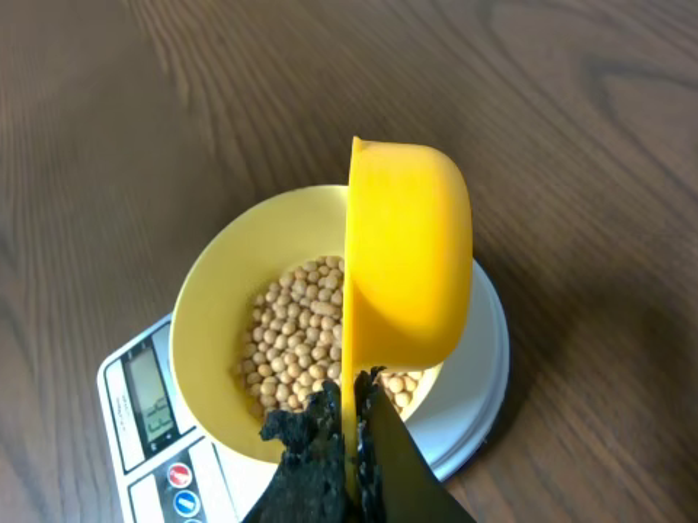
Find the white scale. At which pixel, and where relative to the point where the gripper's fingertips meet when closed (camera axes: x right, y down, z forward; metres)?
[487,365], offset (0.063, 0.011, 0.111)

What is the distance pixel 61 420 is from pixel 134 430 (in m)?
0.071

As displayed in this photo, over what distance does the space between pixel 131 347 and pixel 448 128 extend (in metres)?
0.249

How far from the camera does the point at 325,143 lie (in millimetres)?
344

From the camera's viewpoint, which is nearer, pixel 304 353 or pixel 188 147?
pixel 304 353

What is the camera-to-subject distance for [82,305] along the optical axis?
1.079ft

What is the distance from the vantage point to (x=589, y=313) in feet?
0.796

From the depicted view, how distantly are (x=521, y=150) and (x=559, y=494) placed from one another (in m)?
0.196

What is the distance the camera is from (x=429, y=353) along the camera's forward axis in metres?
0.107

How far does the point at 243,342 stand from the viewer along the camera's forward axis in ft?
0.744

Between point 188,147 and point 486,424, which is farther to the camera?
point 188,147

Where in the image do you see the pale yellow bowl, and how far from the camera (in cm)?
[211, 311], 21.8 cm

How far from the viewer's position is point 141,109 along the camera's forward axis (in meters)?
0.421

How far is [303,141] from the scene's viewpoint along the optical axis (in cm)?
35.1

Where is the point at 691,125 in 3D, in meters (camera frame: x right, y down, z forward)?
(0.200, -0.080, 0.279)

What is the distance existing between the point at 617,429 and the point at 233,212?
0.260m

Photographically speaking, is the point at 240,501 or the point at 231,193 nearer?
the point at 240,501

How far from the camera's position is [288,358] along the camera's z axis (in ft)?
0.702

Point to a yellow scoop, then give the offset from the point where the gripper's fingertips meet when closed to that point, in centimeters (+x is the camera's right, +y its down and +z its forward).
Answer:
[410, 247], offset (1.6, -3.7, 0.7)

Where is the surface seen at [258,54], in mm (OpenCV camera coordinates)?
(-81, -185, 417)
